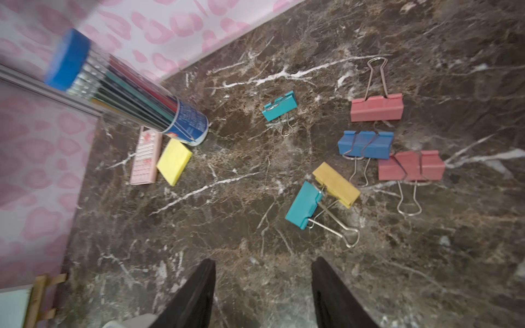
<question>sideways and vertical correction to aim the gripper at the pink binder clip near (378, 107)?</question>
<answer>Relative to where the gripper currently aims, the pink binder clip near (378, 107) lies 13.2 cm right and 4.9 cm up.</answer>
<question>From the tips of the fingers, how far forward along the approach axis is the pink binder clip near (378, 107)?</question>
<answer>Along the tool axis, the pink binder clip near (378, 107) sits beyond the tool tip by 15.2 cm.</answer>
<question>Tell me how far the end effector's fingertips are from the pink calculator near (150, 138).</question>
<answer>Measured from the fingertips, the pink calculator near (150, 138) is 43.8 cm away.</answer>
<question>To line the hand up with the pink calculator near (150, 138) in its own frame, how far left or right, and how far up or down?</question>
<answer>To center the pink calculator near (150, 138) on the tool axis, the gripper moves 26.2 cm left and 5.3 cm down.</answer>
